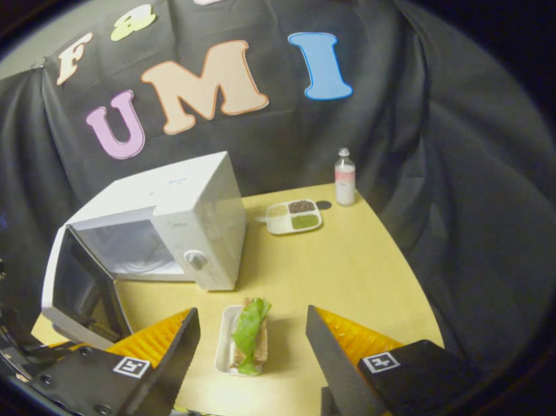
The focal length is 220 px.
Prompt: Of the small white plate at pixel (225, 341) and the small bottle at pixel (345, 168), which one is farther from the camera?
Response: In this photo, of the small bottle at pixel (345, 168) and the small white plate at pixel (225, 341), the more distant one is the small bottle.

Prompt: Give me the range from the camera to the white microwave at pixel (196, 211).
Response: The estimated depth of the white microwave at pixel (196, 211) from the camera is 32.0 cm.

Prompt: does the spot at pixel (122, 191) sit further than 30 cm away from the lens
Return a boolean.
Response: true

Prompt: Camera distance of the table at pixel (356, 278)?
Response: The depth of the table at pixel (356, 278) is 41.9 cm.

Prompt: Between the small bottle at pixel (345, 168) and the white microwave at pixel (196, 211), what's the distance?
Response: The segment joining the small bottle at pixel (345, 168) and the white microwave at pixel (196, 211) has a length of 44.1 cm.

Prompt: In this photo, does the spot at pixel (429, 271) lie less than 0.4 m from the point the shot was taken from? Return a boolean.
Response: false

